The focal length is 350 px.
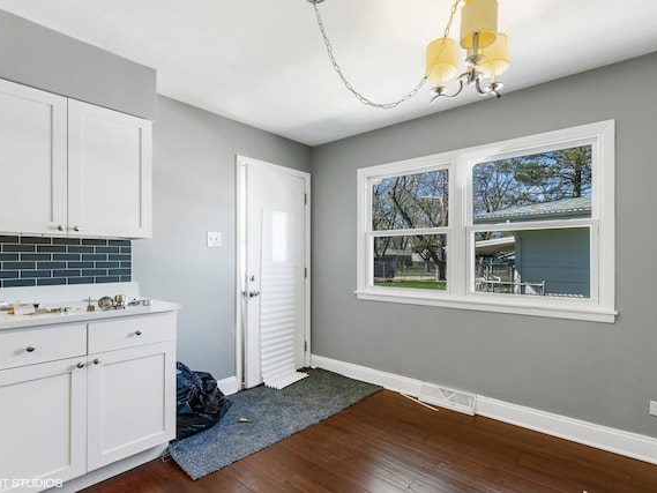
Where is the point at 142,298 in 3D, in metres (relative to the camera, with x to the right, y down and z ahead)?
(-1.28, 0.36, 2.45)

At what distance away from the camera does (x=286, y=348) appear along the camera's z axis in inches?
140

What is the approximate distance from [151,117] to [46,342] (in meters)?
1.45

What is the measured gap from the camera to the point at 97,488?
185 cm

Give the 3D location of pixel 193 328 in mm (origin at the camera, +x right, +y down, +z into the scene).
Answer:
(-1087, 662, 2855)

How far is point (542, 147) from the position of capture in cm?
247

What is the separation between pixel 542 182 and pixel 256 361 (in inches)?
110

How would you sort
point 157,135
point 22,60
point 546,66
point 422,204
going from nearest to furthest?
point 22,60
point 546,66
point 157,135
point 422,204

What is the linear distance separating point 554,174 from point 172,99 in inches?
114

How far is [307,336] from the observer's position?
3.82 metres

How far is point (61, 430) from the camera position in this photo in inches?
68.2

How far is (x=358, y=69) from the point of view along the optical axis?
2.28 m

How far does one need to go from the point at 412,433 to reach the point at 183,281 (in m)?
2.05

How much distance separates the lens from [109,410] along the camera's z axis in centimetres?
187

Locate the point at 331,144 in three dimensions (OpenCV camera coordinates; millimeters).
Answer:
(40, -1081, 3731)

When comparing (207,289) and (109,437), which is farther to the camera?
(207,289)

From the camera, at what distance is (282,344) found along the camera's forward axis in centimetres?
350

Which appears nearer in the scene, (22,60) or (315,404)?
(22,60)

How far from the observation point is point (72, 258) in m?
2.25

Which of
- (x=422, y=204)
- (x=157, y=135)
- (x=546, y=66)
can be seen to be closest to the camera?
(x=546, y=66)

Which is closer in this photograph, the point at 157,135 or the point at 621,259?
the point at 621,259

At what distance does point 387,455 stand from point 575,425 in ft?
4.16

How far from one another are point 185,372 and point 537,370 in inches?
98.6
